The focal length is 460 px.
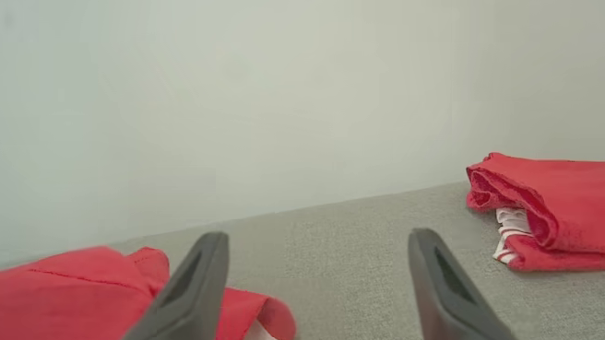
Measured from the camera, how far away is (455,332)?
0.07 metres

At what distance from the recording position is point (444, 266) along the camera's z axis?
0.09m

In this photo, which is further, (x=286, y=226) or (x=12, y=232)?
(x=12, y=232)

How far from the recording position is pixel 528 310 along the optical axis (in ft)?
0.85

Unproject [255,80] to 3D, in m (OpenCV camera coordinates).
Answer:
(-0.060, -0.114, 0.613)

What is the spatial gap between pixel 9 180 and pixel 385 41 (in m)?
0.54

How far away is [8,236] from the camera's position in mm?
668

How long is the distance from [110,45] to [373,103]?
13.34 inches

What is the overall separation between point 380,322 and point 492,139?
1.470ft

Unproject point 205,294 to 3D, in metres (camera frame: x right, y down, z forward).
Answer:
(-0.020, 0.025, 0.091)

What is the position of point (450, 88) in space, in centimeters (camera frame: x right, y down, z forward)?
(19.9, -10.8, 61.6)

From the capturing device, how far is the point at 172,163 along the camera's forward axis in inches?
25.30

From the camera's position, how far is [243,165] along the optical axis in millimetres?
644

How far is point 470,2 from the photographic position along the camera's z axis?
23.08 inches

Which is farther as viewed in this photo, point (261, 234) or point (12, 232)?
point (12, 232)

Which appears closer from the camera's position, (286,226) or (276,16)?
(286,226)

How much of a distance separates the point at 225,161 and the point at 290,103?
12.0 centimetres

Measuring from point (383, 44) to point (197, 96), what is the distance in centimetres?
24.8

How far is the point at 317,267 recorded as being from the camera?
34.2 cm

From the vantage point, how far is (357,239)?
381mm

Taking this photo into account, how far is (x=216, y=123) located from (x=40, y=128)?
229 mm
